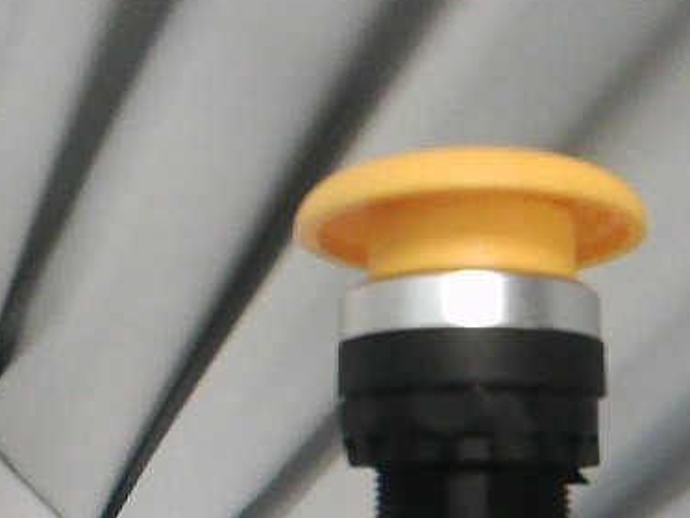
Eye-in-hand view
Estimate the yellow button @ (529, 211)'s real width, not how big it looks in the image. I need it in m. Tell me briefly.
My estimate is 0.012 meters.
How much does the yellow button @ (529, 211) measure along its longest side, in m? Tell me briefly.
It's 0.040 meters long.
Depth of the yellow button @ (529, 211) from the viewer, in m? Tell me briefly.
About 0.101 meters from the camera.
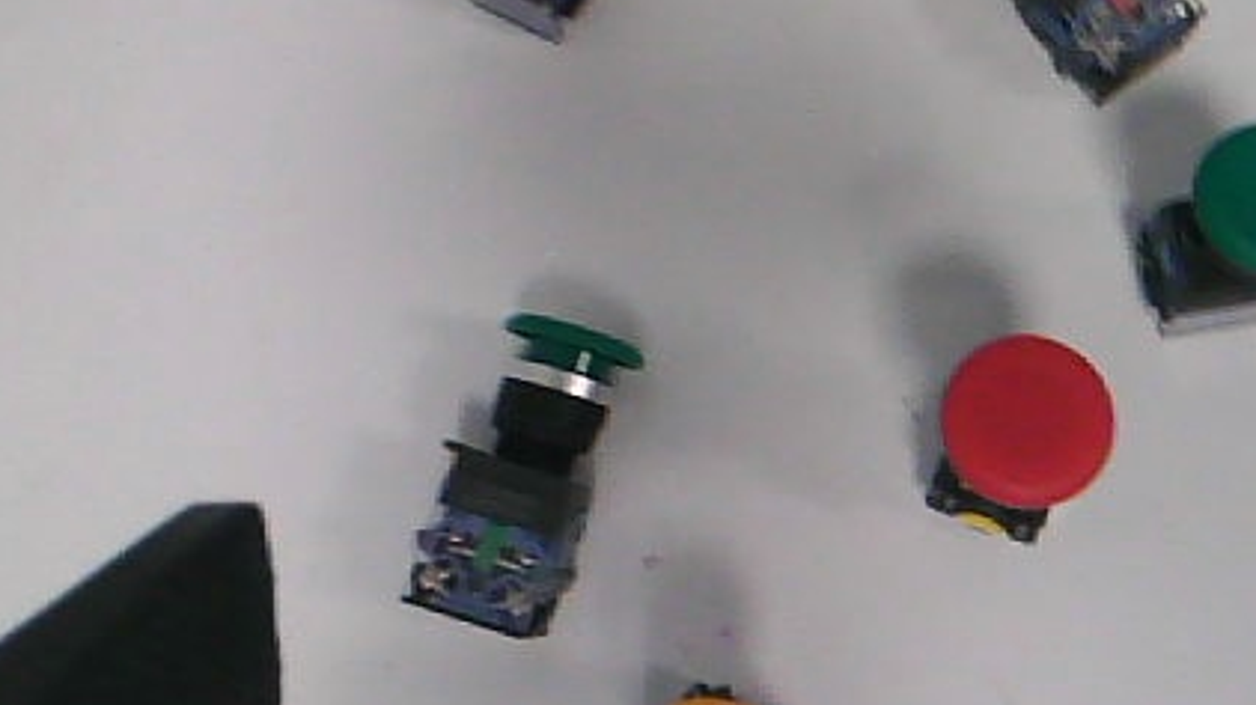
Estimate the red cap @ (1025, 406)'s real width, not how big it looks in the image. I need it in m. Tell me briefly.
My estimate is 0.038 meters.
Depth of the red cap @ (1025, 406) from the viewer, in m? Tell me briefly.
About 0.327 meters from the camera.
